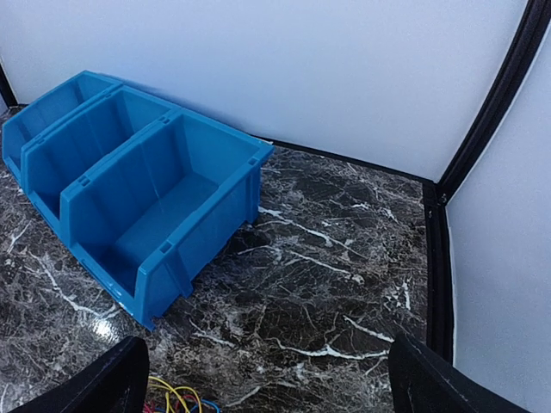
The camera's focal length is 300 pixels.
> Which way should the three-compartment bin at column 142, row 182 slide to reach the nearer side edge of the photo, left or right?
Left
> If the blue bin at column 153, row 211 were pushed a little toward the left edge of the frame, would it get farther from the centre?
Yes
